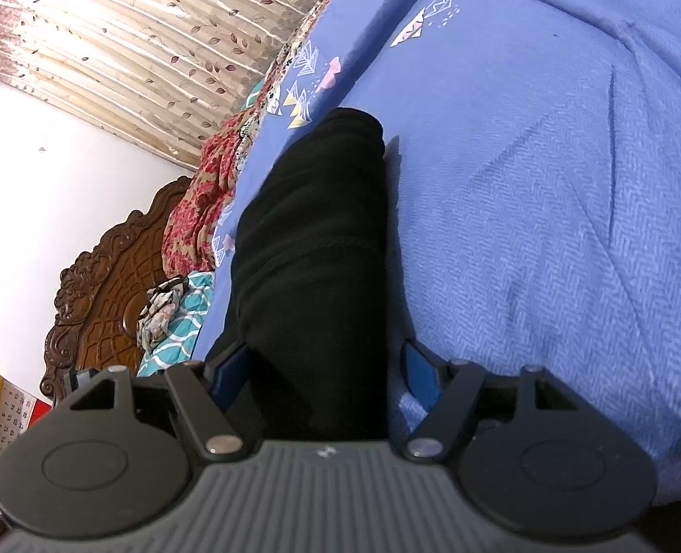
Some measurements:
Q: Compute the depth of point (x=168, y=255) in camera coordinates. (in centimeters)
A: 128.5
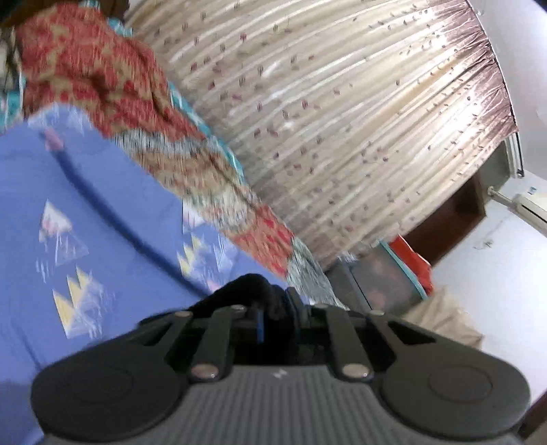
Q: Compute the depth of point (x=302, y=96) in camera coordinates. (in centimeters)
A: 114.3
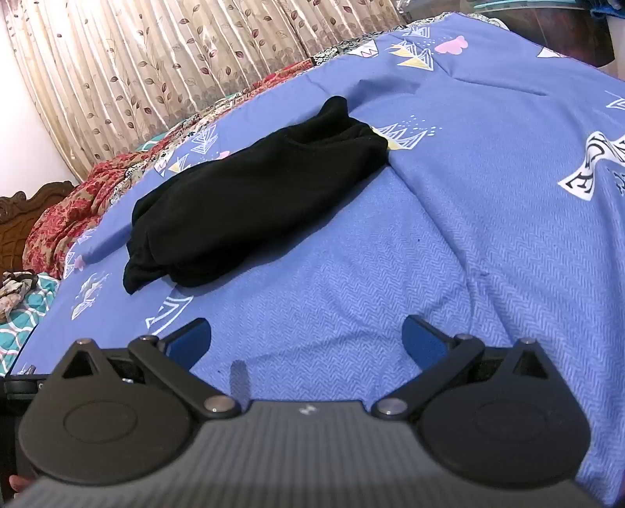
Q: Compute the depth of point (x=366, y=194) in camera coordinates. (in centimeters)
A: 24.3
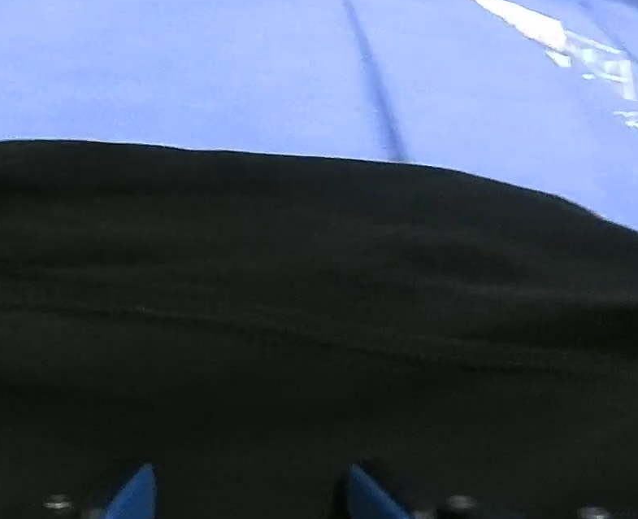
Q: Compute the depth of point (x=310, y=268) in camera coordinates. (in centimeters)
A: 16.9
